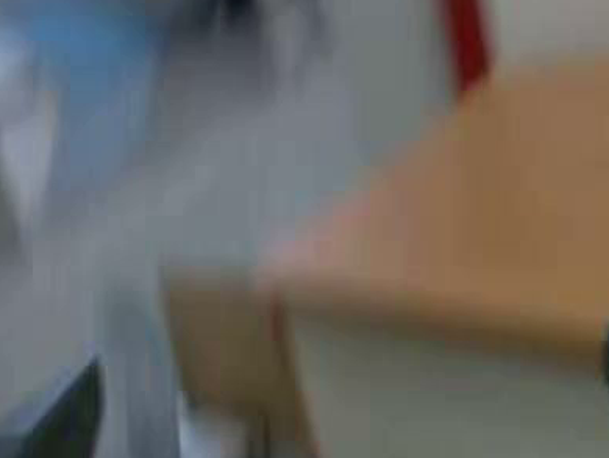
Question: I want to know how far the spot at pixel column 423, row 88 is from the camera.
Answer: 116.1 centimetres

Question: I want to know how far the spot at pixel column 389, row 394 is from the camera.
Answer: 49.0 centimetres

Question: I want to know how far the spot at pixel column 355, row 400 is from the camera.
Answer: 51.3 centimetres

